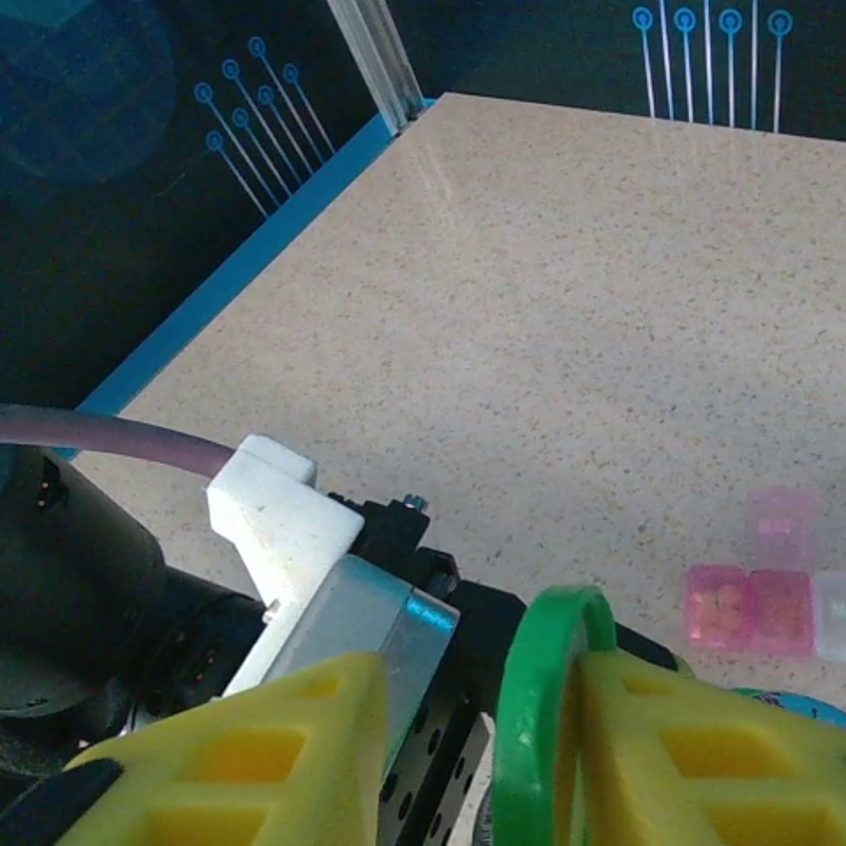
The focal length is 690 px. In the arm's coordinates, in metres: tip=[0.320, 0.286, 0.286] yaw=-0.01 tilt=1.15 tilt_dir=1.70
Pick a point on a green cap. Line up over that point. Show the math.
Green cap: pixel (557, 615)
Spot straight below the gripper: below the picture
Offset right in the picture ≈ 0.015 m
Offset up in the picture ≈ 0.001 m
Picture right, in the arm's axes = (cos(yaw), sin(yaw)) = (cos(-0.01), sin(-0.01)) = (1.000, -0.010)
Picture up, in the arm's axes = (-sin(yaw), cos(yaw)) = (0.010, 1.000)
Move = offset right × picture right + offset up × picture up = 0.015 × (1.000, -0.010) + 0.001 × (0.010, 1.000) = (0.015, 0.001) m
New position = tip + move = (0.320, 0.286) + (0.015, 0.001) = (0.335, 0.287) m
Length of the move = √(0.015² + 0.001²) = 0.015 m
Already lined up (within 0.02 m)? 0.015 < 0.02, so yes
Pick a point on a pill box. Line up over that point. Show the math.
Pill box: pixel (825, 607)
Spot straight below the gripper: below the picture
Offset right in the picture ≈ 0.090 m
Offset up in the picture ≈ 0.102 m
Picture right, in the arm's axes = (cos(yaw), sin(yaw)) = (cos(-0.01), sin(-0.01)) = (1.000, -0.010)
Picture up, in the arm's axes = (-sin(yaw), cos(yaw)) = (0.010, 1.000)
Move = offset right × picture right + offset up × picture up = 0.090 × (1.000, -0.010) + 0.102 × (0.010, 1.000) = (0.091, 0.101) m
New position = tip + move = (0.320, 0.286) + (0.091, 0.101) = (0.411, 0.387) m
Length of the move = √(0.091² + 0.101²) = 0.136 m
Already lined up (within 0.02 m)? 0.136 ≥ 0.02, so no
